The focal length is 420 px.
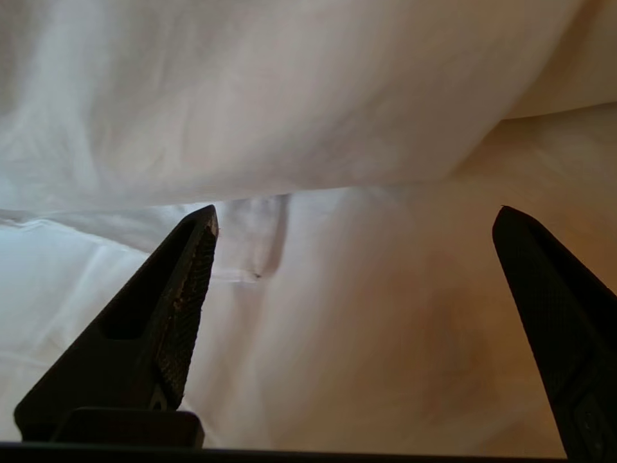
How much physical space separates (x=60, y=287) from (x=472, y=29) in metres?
0.193

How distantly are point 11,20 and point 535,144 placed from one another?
0.611 feet

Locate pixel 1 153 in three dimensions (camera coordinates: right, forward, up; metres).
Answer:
(-0.108, 0.150, 0.027)

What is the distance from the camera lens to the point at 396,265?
0.156m

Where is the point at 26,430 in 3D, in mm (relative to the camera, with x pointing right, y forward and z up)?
(-41, 61, -29)

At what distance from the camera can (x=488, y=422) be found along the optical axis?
0.118 m

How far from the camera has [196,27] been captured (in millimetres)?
130

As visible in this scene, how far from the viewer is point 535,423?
11.5cm

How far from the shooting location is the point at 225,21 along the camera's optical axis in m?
0.129

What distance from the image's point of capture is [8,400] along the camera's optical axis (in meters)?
0.165

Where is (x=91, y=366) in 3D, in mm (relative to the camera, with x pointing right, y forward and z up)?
(-36, 70, -22)

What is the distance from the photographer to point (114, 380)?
0.067m

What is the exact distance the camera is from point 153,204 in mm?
164

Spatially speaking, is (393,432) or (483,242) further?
(483,242)

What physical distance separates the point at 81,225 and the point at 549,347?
196mm

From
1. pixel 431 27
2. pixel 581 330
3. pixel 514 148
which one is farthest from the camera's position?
pixel 514 148

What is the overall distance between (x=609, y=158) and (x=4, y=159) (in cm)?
22.2

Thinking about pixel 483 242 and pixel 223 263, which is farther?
pixel 223 263

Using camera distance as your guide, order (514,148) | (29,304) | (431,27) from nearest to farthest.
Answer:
(431,27) < (514,148) < (29,304)

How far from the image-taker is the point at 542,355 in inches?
3.63

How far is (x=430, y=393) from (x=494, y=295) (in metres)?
0.040

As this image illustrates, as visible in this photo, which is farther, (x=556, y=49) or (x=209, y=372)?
(x=209, y=372)

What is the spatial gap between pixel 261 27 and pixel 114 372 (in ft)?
0.343
